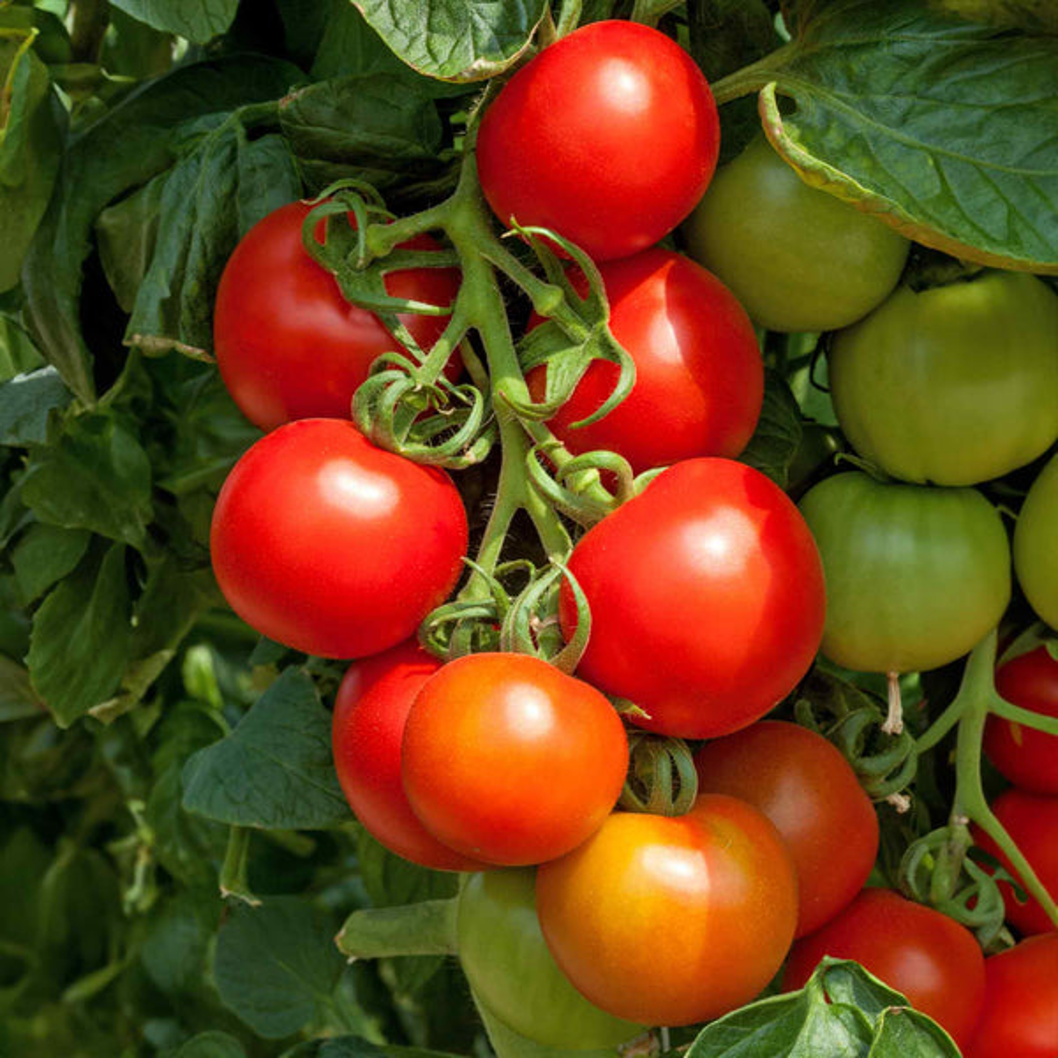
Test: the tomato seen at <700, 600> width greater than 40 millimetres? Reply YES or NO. YES.
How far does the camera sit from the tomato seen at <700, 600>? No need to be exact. 518 millimetres.
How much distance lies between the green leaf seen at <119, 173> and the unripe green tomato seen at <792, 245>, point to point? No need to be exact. 205 millimetres.
